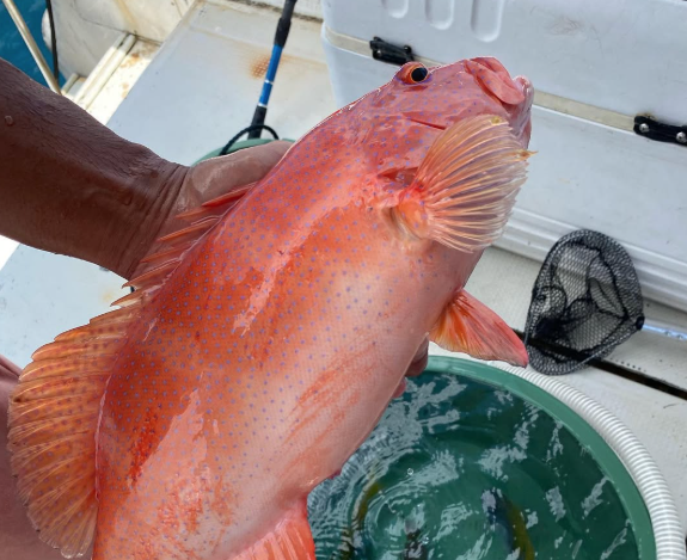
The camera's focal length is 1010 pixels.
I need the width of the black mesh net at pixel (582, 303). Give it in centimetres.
Roughly 19.2 cm.

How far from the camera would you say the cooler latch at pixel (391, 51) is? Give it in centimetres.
Roughly 152.9 cm.

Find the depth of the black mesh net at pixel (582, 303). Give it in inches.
Roughly 67.5 in.

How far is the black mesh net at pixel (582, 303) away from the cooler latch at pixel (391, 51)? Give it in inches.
Roughly 21.4 in.

